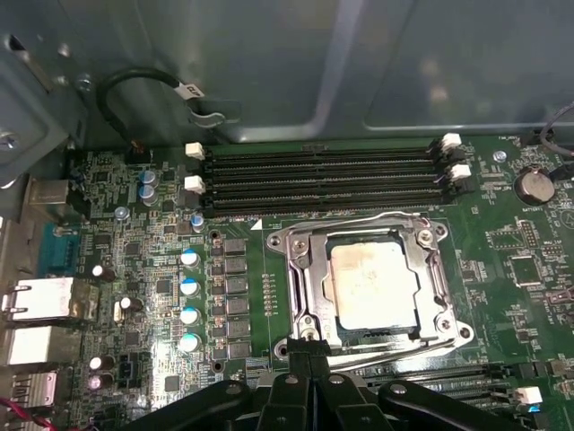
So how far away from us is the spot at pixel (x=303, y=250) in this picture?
18.9 cm
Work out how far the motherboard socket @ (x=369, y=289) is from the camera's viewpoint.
18.2 cm
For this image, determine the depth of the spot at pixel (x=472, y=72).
17.8 cm
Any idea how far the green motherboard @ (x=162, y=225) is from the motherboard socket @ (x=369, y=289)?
11.6 cm
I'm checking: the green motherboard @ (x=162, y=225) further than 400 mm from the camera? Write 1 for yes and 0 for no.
0
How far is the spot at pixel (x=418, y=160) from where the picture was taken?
21.9 cm
